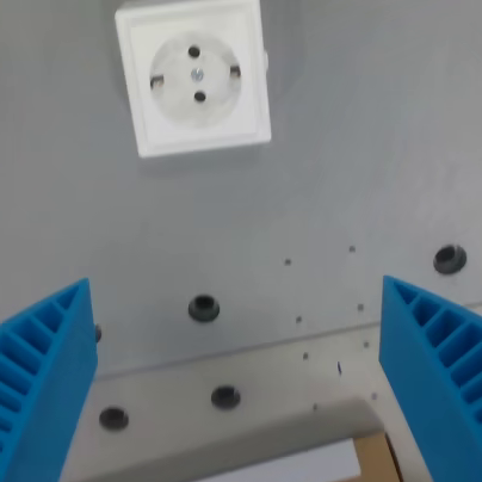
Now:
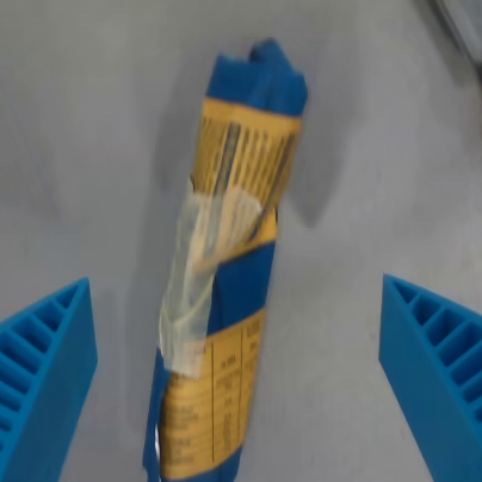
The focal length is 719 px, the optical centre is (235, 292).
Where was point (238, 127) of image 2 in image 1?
out of view
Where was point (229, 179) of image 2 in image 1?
out of view
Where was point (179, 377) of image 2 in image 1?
out of view
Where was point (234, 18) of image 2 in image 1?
out of view
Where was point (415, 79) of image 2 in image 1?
out of view
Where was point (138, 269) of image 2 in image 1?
out of view
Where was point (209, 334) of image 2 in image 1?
out of view
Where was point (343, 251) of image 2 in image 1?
out of view
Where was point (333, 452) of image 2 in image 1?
out of view
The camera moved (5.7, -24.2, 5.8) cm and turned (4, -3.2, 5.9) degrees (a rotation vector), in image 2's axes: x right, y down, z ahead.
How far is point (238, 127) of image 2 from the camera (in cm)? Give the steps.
Same point in image 1: out of view, so can't triangulate
Estimated depth ≈ 19.1 cm
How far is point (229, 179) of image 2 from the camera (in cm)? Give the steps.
Same point in image 1: out of view, so can't triangulate
Estimated depth ≈ 19.7 cm
